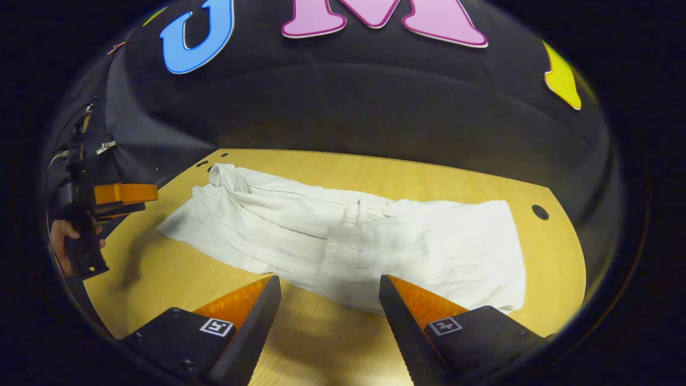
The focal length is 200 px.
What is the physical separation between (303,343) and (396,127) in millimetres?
430

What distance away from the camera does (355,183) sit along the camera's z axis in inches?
14.61

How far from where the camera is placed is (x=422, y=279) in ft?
0.58

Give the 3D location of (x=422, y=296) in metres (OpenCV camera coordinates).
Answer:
(0.054, 0.076, 0.103)

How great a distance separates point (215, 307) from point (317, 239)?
0.587 ft

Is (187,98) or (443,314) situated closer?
(443,314)

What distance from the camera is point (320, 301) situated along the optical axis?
18.5 centimetres

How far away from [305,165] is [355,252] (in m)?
0.28

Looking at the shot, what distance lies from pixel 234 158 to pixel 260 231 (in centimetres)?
36.1

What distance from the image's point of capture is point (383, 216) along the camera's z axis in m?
0.26

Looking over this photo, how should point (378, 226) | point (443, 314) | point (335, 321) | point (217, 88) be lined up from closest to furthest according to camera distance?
1. point (443, 314)
2. point (335, 321)
3. point (378, 226)
4. point (217, 88)

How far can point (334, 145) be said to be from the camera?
0.45 m

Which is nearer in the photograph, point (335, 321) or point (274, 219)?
point (335, 321)

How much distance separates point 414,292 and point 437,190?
0.28 m

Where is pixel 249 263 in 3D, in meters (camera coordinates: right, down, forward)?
(-0.124, 0.108, 0.223)

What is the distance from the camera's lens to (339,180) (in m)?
0.38

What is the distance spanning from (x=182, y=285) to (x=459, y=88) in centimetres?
59.2

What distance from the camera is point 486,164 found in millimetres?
373

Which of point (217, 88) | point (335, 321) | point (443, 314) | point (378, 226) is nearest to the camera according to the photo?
point (443, 314)

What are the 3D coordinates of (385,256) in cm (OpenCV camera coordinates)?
(4.9, 8.2, 20.9)

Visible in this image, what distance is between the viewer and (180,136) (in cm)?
53.5

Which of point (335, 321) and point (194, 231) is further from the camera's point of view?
point (194, 231)

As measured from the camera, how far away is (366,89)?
0.32m
